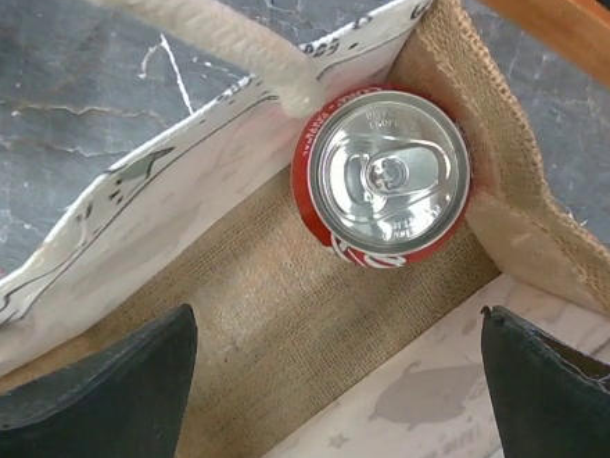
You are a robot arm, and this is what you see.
The camera sees pixel (506, 254) at a depth of 8.8 inches.
Relative to the camera, pixel (246, 394) sits at a depth of 11.6 inches.
Pixel (162, 457) is at a depth of 4.9 inches.
Along the camera's viewing axis, pixel (97, 45) is 11.5 inches out.
